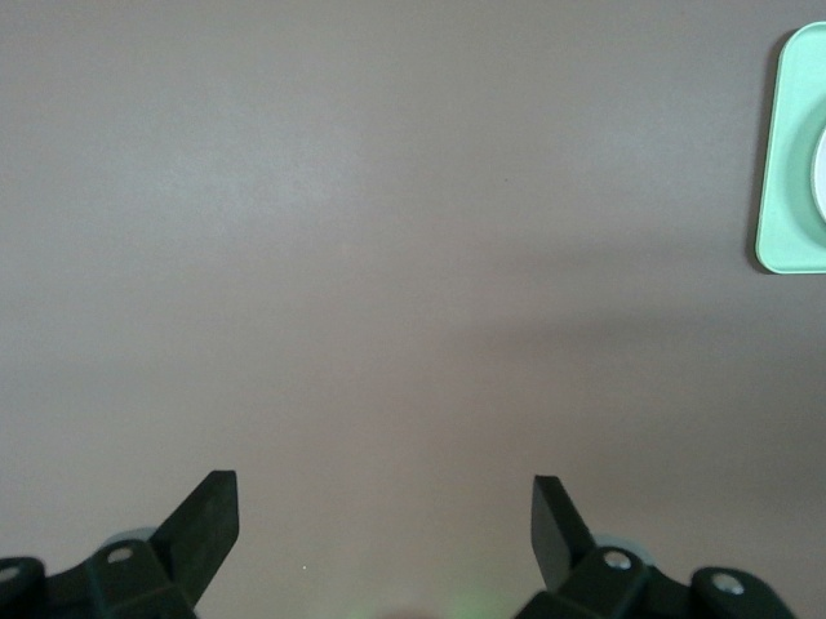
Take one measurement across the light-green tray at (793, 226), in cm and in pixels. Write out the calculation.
Physical size ≈ 25.4 cm
Opposite edges: (791, 39), (791, 272)
Apparent size = 272 - 39 = 233 px
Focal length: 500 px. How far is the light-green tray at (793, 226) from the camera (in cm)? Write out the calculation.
Depth = focal length × physical size / apparent size = 500 × 25.4 / 233 = 54.5 cm
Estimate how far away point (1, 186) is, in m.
0.57
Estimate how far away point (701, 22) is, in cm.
53.5
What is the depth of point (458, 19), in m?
0.53
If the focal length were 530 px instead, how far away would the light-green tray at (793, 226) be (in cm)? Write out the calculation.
Depth = focal length × physical size / apparent size = 530 × 25.4 / 233 = 57.8 cm
